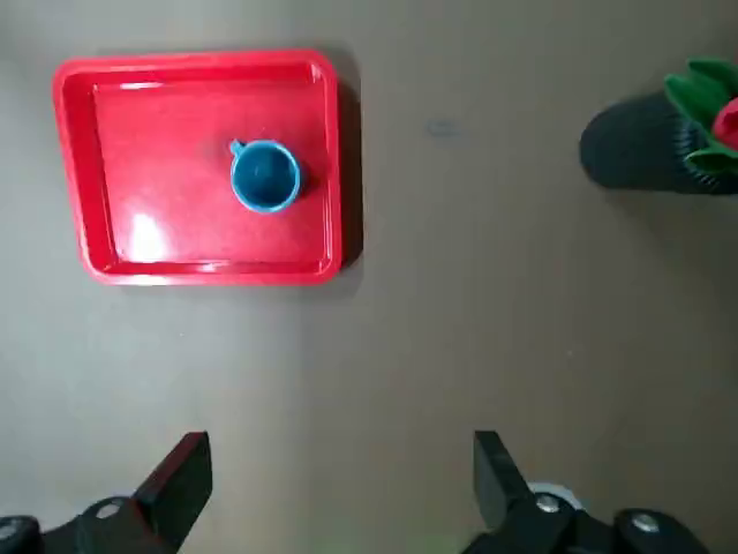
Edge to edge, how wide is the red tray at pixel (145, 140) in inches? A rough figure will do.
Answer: 13
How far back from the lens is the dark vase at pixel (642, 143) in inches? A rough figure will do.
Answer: 15
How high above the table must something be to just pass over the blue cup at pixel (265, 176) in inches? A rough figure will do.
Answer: 3
